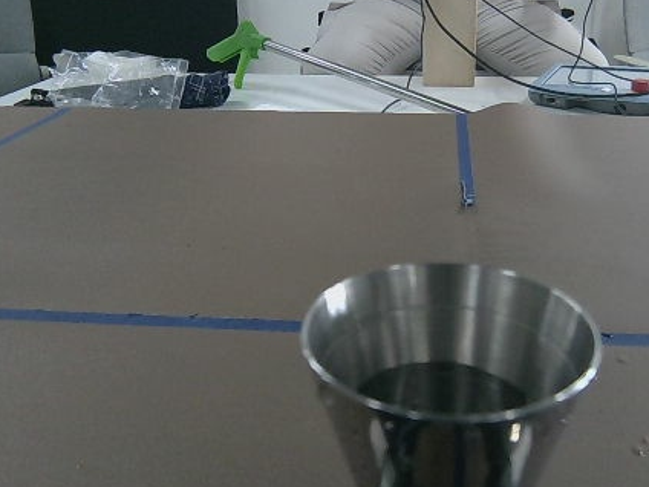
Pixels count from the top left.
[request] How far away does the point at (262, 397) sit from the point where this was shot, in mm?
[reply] Approximately 295 mm.
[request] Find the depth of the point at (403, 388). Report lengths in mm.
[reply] Approximately 136 mm.
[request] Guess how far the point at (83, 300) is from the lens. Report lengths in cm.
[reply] Approximately 37.8 cm.
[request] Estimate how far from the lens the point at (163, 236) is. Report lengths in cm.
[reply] Approximately 44.6 cm.
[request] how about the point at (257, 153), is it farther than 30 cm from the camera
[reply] Yep.
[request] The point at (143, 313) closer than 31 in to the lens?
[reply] Yep.
